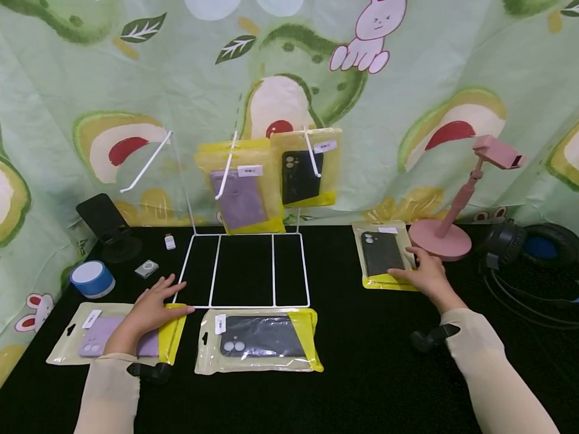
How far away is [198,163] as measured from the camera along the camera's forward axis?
462 millimetres

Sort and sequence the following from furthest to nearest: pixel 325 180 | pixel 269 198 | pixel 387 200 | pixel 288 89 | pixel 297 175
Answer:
pixel 297 175, pixel 387 200, pixel 325 180, pixel 269 198, pixel 288 89

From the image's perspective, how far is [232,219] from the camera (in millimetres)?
544

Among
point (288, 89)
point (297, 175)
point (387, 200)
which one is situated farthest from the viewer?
point (297, 175)

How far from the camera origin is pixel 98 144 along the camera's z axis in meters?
0.51

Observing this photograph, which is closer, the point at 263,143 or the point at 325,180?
the point at 263,143

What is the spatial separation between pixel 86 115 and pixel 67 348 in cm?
42.9

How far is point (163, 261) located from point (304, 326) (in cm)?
33.5

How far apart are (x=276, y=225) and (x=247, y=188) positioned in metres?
0.10

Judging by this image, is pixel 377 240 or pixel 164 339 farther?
pixel 377 240

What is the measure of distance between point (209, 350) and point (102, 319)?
216 millimetres

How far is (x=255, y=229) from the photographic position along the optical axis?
563mm

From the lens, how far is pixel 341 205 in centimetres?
63.4

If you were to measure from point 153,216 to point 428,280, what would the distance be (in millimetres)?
593

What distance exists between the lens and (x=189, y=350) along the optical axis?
47.1 cm

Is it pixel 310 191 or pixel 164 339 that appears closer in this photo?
pixel 164 339

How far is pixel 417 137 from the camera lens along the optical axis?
1.742 ft

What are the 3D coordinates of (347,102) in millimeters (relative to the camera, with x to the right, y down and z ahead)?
(96, -214, 509)

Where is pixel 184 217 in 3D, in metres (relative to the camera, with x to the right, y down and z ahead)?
(-0.241, 0.002, 0.664)

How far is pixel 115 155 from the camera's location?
1.763 ft

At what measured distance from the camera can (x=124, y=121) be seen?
47.7 centimetres

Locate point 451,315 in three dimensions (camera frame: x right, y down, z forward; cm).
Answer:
(24.3, 16.6, 46.8)

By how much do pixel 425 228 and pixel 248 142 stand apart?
46.2 cm
